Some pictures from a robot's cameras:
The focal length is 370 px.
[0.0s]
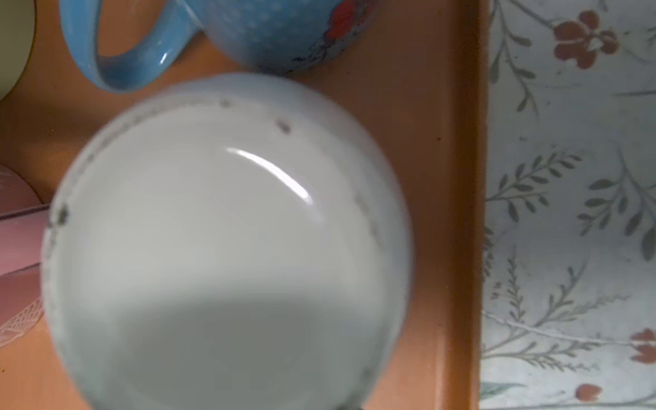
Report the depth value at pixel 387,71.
15.2 cm

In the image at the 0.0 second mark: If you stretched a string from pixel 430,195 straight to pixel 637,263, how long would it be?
7.3 cm

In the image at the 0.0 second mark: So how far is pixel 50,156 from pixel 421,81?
15.8 cm

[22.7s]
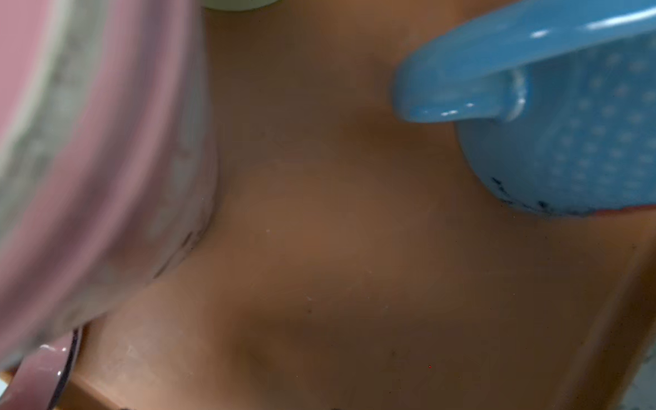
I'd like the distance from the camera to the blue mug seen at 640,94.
11.2 cm

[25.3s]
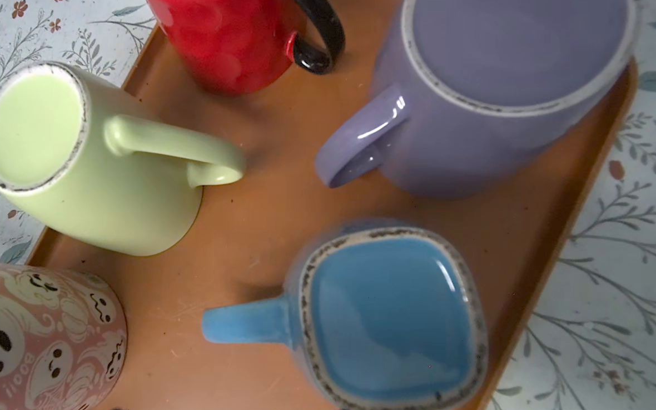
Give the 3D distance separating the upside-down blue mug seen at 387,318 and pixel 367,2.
20.6 cm

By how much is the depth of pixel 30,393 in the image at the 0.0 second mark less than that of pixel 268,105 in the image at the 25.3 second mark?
9.6 cm

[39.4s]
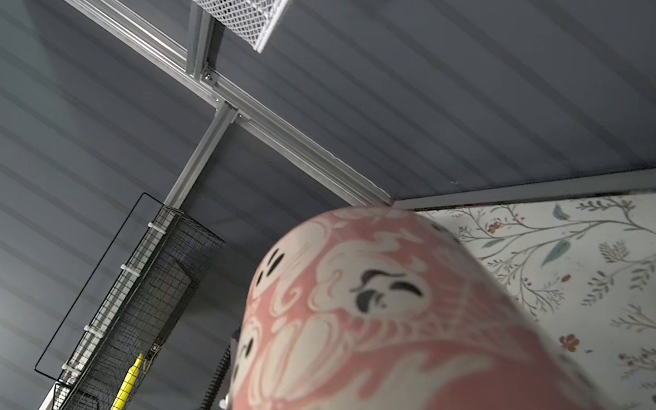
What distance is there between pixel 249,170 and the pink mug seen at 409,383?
71.9 cm

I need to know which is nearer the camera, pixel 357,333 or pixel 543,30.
Pixel 357,333

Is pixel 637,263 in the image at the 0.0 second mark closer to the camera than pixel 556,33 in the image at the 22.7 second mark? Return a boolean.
False

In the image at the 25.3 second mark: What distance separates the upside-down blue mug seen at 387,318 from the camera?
11.8 cm

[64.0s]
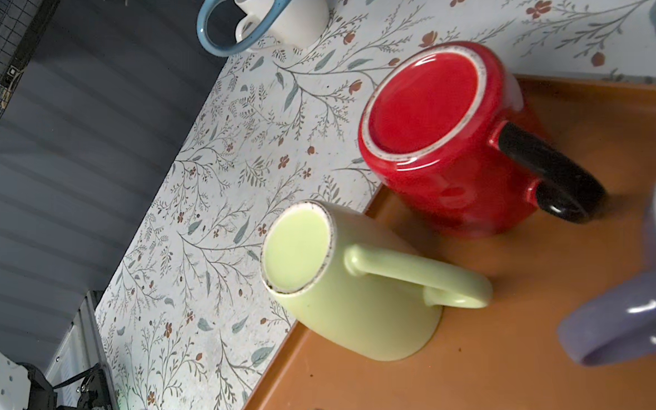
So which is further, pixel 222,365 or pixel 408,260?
Pixel 222,365

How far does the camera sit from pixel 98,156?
60.6 cm

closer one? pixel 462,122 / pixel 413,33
Pixel 462,122

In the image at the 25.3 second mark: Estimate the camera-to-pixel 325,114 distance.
24.2 cm

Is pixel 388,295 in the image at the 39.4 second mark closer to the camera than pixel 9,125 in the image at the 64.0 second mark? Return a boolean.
True

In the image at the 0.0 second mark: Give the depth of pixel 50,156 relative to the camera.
14.4 cm

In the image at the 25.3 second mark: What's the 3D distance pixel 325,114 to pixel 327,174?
6.7 cm

